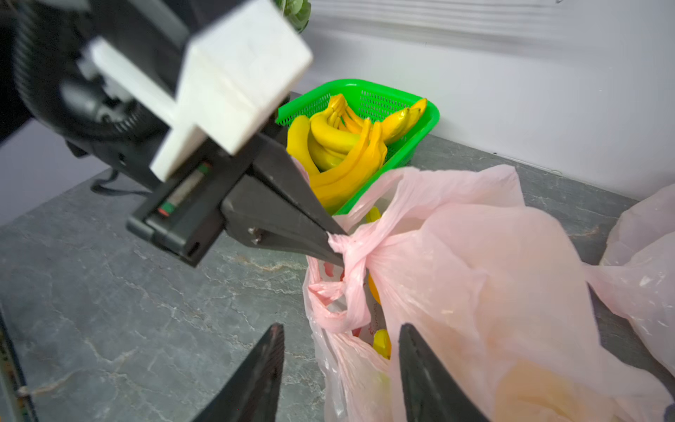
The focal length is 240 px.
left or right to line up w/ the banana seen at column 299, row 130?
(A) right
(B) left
B
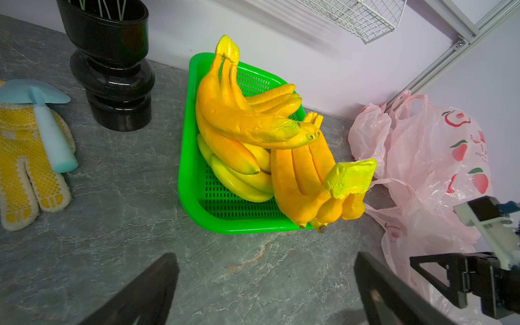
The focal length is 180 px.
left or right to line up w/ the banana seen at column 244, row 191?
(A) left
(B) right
A
